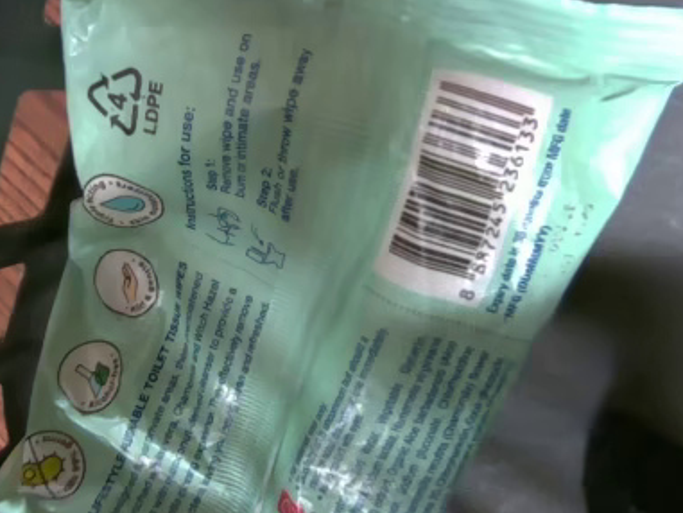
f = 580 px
Find the real distance, not the image one, between the point at [574, 167] and the point at [29, 488]. Report lengths in cm. Reply in plain English.
My estimate is 11.1 centimetres.
What's the camera's distance to the point at [628, 130] (cm)? Reply in plain English.
Looks like 8.8 centimetres.
Estimate how far from the lens the point at [613, 17] is. Report lengths in cm. Reply in plain English.
It's about 8.6 centimetres away.
Estimate the true distance between the point at [275, 58] and the point at [613, 17]. Report lengths in cm. Reply in plain English.
Just about 4.9 centimetres.
Not the pixel distance, the real one: how far is the point at [563, 313] from the point at [662, 375] (cm)? Reply in plain English.
Just about 1.7 centimetres.
More than 5 centimetres between the camera and the point at [29, 488]?
yes
